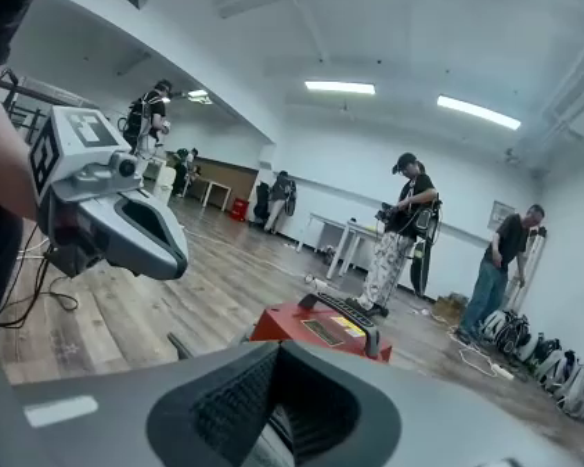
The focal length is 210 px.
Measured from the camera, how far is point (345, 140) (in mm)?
4323

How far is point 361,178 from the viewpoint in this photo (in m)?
4.10

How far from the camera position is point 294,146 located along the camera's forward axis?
183.48 inches

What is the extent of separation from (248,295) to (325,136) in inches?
161.91

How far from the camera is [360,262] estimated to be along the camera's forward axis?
377.9cm

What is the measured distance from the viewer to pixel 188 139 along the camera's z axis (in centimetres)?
554.4

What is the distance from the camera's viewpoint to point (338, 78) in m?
3.49

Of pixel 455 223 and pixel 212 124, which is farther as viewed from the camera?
pixel 212 124

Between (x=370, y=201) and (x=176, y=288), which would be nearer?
(x=176, y=288)

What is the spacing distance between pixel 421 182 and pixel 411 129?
3.04 m

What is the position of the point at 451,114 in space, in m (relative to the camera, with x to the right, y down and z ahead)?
(3.035, -2.271, 3.128)

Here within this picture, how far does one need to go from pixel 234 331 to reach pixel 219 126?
19.030 feet

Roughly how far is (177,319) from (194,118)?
21.421ft

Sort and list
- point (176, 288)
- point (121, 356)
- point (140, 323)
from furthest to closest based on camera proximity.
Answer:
point (176, 288)
point (140, 323)
point (121, 356)

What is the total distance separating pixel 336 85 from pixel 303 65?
74.0 centimetres

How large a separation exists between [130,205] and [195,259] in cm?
188.9

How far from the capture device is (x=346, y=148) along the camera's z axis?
14.064 feet

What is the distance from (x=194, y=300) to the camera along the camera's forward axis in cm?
115.0

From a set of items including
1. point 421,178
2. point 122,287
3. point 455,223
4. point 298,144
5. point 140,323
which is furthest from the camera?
point 298,144

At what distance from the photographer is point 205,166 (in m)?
5.43

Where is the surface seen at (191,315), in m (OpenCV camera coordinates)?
(-0.521, 0.425, 0.974)

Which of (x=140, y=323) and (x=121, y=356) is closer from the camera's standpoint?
(x=121, y=356)

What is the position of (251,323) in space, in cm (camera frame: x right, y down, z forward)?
(-23.4, 52.0, 112.9)
